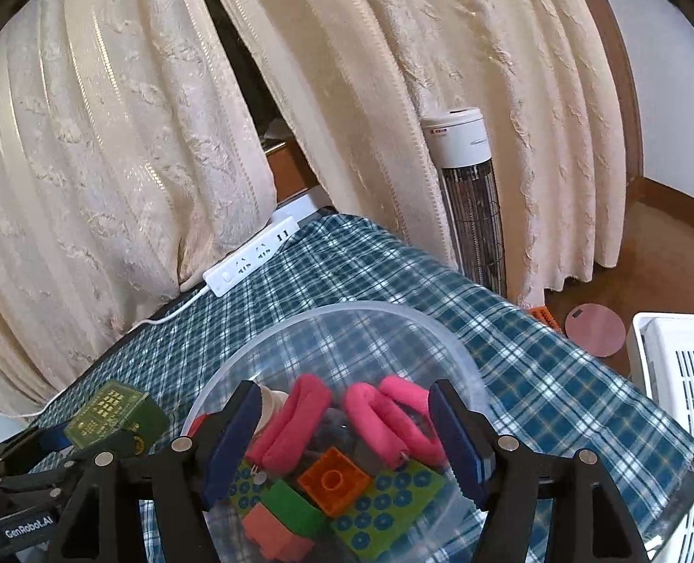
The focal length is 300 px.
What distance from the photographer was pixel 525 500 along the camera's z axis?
0.045 m

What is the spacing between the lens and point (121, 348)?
496 millimetres

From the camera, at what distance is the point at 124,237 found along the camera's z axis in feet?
1.296

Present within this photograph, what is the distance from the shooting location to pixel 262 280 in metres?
0.439

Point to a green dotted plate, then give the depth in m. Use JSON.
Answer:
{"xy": [389, 501], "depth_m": 0.119}

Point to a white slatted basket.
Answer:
[686,421]

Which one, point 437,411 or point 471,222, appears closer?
point 437,411

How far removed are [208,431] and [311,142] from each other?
1.739 ft

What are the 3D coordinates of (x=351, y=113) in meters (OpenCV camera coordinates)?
(0.008, -0.294, 0.457)

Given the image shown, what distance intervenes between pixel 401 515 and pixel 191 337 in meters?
0.384

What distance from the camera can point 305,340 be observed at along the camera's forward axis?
10.63 inches

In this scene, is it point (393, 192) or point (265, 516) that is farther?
point (393, 192)

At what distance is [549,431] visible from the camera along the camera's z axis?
12.4 cm

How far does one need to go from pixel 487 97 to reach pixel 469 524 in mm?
788

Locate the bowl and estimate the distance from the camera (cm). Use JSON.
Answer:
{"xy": [369, 307], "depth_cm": 23.7}

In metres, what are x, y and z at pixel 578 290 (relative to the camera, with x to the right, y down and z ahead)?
(1.001, 0.013, 0.997)

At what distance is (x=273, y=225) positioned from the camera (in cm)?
49.9

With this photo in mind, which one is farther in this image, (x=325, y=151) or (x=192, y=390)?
(x=325, y=151)

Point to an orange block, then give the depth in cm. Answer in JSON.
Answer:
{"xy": [333, 480], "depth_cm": 13.8}

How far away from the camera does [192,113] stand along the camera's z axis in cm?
33.2

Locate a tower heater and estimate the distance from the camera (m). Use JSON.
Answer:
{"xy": [470, 199], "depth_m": 0.539}

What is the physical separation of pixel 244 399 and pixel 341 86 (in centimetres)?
50.0
